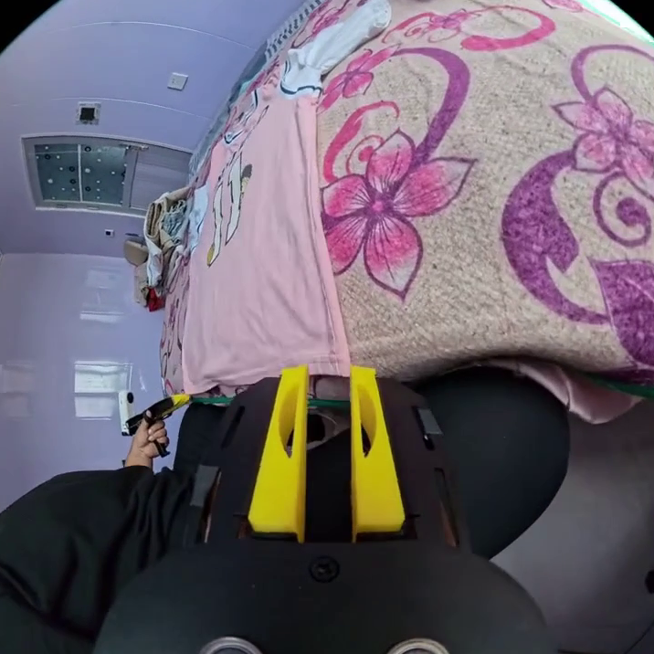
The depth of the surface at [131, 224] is 215.2 centimeters.
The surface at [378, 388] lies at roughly 10.1 centimeters from the camera.
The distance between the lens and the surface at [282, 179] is 33.2 centimeters.
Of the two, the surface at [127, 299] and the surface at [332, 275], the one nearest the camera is the surface at [332, 275].
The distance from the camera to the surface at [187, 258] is 92.1 centimeters.
